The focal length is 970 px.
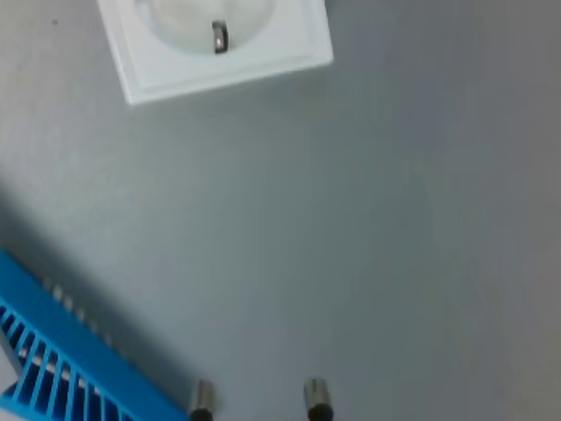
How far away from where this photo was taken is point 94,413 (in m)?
0.35

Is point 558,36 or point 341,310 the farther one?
point 341,310

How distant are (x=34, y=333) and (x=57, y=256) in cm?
3.5

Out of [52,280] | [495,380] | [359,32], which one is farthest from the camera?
[495,380]

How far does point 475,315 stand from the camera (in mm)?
367

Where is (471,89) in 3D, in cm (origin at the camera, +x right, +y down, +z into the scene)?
(6.3, -4.0, 33.0)

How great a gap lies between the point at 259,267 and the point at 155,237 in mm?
40

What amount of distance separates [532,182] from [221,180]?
0.357 ft

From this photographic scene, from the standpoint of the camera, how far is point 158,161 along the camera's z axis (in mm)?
334

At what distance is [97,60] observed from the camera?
0.32 meters

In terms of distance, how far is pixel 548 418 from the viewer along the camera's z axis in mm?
389

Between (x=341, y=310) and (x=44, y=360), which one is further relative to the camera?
(x=341, y=310)

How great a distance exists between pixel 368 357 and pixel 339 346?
12mm

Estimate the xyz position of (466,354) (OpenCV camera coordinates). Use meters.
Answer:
(0.071, 0.055, 0.374)

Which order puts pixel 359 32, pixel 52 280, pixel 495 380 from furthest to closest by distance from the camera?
pixel 495 380
pixel 52 280
pixel 359 32

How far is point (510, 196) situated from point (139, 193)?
130 millimetres

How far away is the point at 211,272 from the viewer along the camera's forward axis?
1.160ft

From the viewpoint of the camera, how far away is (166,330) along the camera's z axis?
0.36 m

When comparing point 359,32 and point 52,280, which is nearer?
point 359,32

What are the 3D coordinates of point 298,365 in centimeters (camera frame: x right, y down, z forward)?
(0.7, 6.0, 37.3)

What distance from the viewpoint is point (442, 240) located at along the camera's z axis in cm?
35.3

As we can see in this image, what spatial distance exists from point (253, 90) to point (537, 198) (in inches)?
4.25

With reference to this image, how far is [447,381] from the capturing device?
379mm
